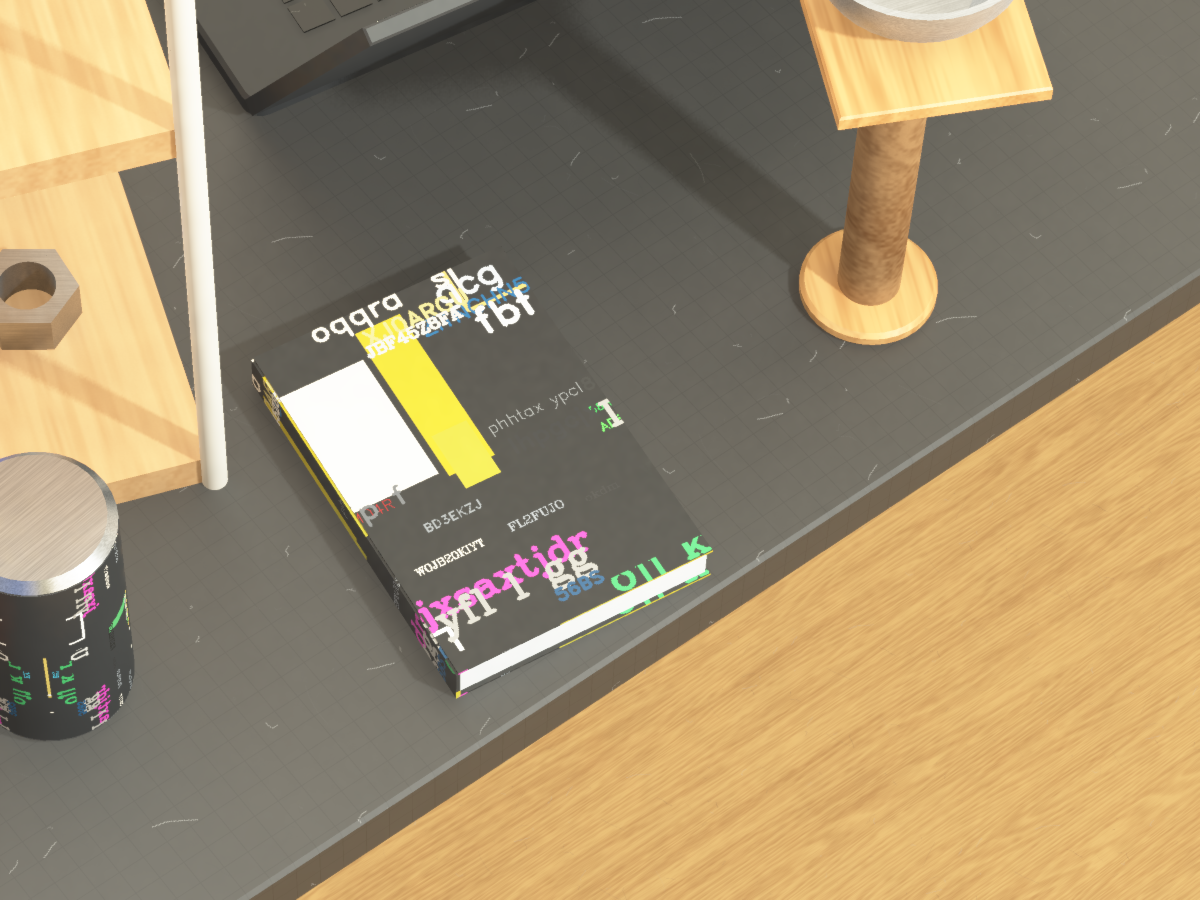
Depth estimate for the spot at pixel 371,409, please. Use m.

I'd say 1.9 meters.

How far is the spot at pixel 969,402 located from the book near 480,470? Use m.

About 0.2 meters.

Length of the straight line joining the nut near 43,318 and the spot at pixel 634,684? Use m.

It comes to 1.0 meters.

Would the book near 480,470 be more than 1.1 meters from the camera in this shot? Answer yes or no.

yes

Compare the spot at pixel 634,684 with the spot at pixel 175,116: which one is closer to the camera?

I'd say the spot at pixel 175,116.

